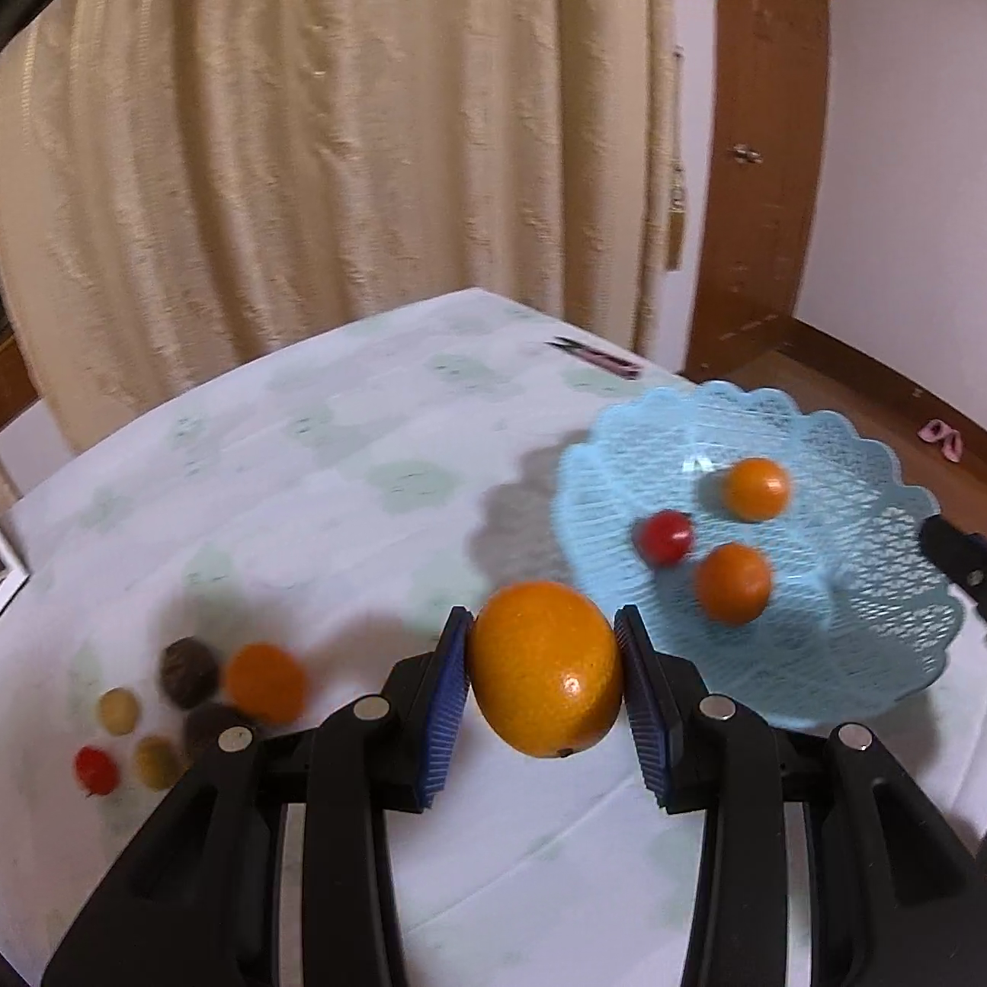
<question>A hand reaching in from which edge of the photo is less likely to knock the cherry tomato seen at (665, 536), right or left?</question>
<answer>left</answer>
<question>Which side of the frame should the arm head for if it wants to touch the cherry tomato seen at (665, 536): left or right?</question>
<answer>right</answer>
